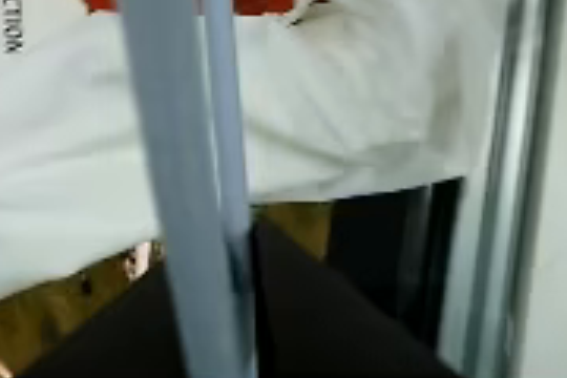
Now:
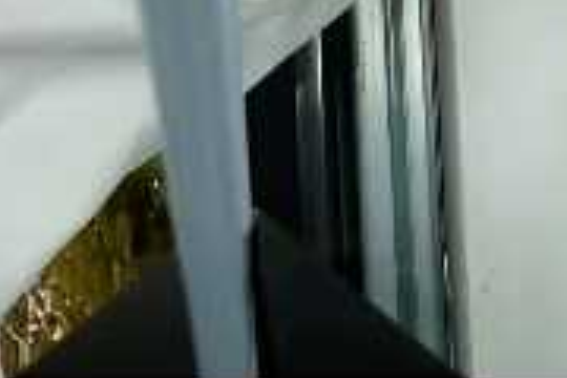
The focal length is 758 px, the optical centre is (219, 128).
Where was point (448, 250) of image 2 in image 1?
[520, 236]
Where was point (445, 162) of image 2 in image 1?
[532, 165]
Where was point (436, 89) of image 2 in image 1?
[536, 107]
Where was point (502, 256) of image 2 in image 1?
[564, 249]
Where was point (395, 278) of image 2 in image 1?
[473, 248]
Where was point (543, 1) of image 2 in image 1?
out of view
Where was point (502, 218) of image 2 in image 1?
out of view
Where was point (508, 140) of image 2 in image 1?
out of view
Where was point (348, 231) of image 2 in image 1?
[443, 202]
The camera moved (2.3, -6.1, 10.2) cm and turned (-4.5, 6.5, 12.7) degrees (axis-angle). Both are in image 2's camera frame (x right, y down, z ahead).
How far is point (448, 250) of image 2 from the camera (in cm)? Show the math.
In image 1: (520, 236)
Lens distortion: small
Corrected for the turn = (520, 236) rotated by (4.5, -6.5, -12.7) degrees = (433, 117)
Parallax in y = 117 − 250 = -133 px
Pixels from centre = 117 − 128 = -11 px
Depth = (focal length × move down − pixels from centre × move ahead) ÷ parallax = (758 × (-6.1) − (-11) × 10.2) ÷ (-133) = (-4623.8 − (-112.2)) ÷ (-133) = -4511.6 ÷ (-133) = 33.9 cm
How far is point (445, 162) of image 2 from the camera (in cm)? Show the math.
In image 1: (532, 165)
Lens distortion: small
Corrected for the turn = (532, 165) rotated by (4.5, -6.5, -12.7) degrees = (431, 48)
Parallax in y = 48 − 162 = -114 px
Pixels from centre = 48 − 128 = -80 px
Depth = (focal length × move down − pixels from centre × move ahead) ÷ parallax = (758 × (-6.1) − (-80) × 10.2) ÷ (-114) = (-4623.8 − (-816)) ÷ (-114) = -3807.8 ÷ (-114) = 33.4 cm
